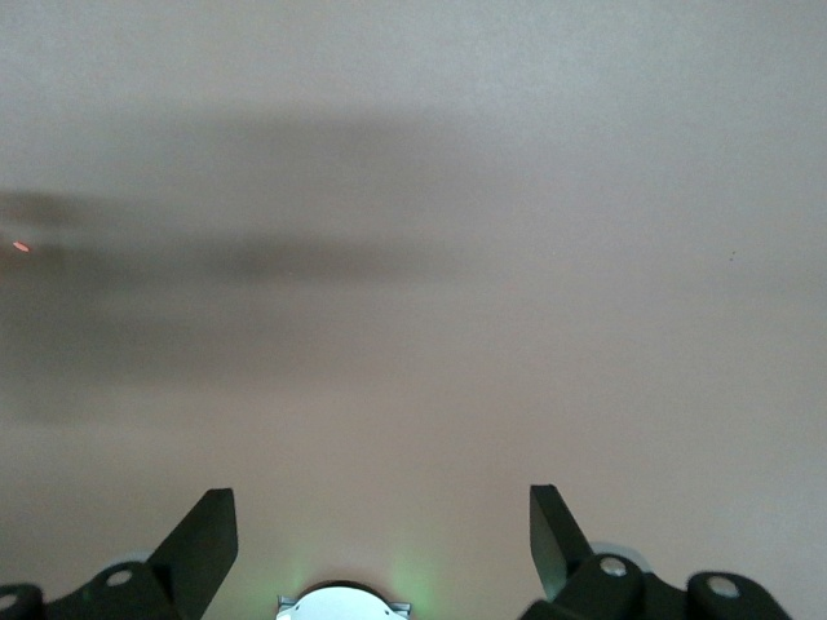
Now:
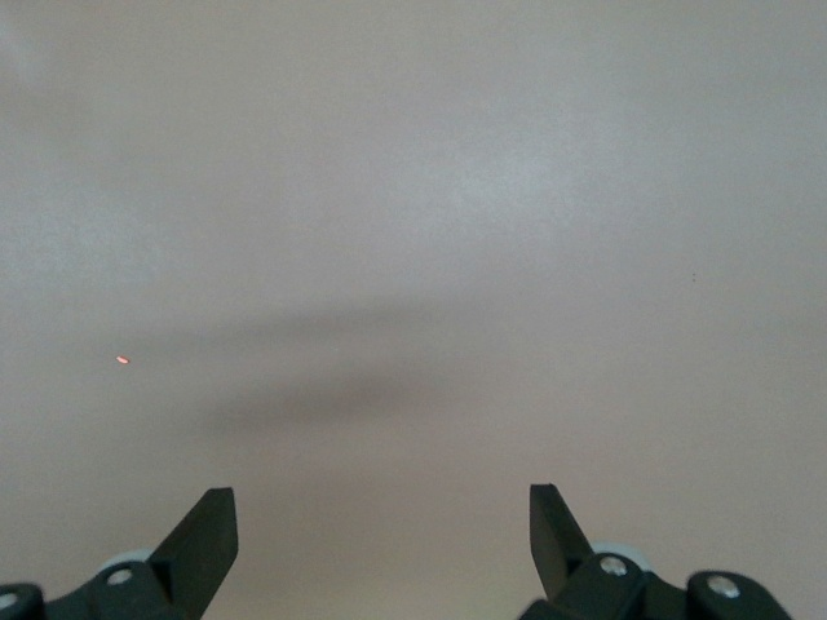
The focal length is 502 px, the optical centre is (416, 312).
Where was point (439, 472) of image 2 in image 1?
[396, 419]
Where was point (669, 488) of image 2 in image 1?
[635, 466]
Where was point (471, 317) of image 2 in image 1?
[459, 261]
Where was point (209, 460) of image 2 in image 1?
[137, 374]
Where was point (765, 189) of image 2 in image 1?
out of view
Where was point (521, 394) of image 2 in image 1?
[500, 354]
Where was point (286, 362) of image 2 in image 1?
[230, 280]
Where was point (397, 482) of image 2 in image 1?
[348, 423]
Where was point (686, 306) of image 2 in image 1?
[713, 288]
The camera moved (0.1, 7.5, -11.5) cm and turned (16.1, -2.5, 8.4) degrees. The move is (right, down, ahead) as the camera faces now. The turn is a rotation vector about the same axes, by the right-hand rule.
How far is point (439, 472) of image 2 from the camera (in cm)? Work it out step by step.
Same point in image 1: (396, 419)
Lens distortion: small
Without the rotation = (396, 419) rotated by (-16.1, 2.5, -8.4) degrees = (446, 580)
Parallax in y = 580 − 472 = 108 px
Pixels from centre = 580 − 312 = 268 px
Depth = (focal length × move down − pixels from centre × move ahead) / parallax = (502 × 7.5 − 268 × (-11.5)) / 108 = (3765 − (-3082)) / 108 = 6847 / 108 = 63.4 cm
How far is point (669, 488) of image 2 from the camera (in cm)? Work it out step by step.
Same point in image 1: (635, 466)
Lens distortion: small
Without the rotation = (635, 466) rotated by (-16.1, 2.5, -8.4) degrees = (728, 602)
Parallax in y = 602 − 488 = 114 px
Pixels from centre = 602 − 312 = 290 px
Depth = (focal length × move down − pixels from centre × move ahead) / parallax = (502 × 7.5 − 290 × (-11.5)) / 114 = (3765 − (-3335)) / 114 = 7100 / 114 = 62.3 cm
